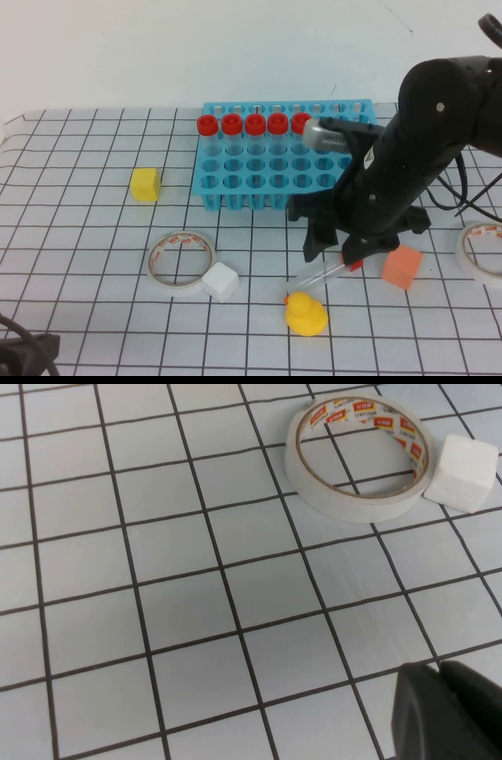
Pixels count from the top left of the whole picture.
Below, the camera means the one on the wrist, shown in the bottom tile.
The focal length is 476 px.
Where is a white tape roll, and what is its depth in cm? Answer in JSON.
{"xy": [357, 458], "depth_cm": 35.5}
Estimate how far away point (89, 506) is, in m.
0.312
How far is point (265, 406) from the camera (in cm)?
37.4
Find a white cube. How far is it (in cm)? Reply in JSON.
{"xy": [462, 460], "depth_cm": 32.6}
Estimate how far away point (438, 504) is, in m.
0.340
